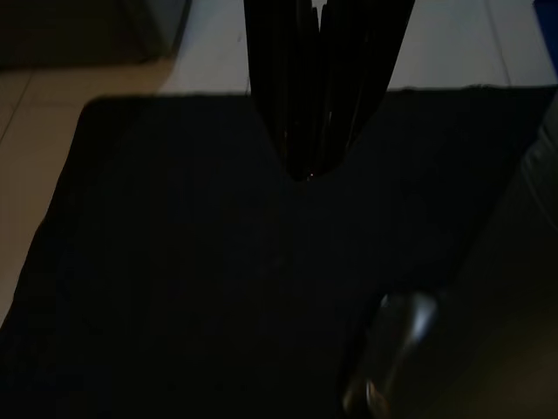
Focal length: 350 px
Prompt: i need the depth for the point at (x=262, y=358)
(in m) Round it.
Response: 0.31

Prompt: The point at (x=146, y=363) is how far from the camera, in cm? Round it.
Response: 32

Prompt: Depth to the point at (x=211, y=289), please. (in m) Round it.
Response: 0.34

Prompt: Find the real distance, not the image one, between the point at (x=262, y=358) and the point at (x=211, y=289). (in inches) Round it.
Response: 3

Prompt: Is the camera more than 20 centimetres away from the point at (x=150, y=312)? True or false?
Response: true

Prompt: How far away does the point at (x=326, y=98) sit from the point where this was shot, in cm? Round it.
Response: 8

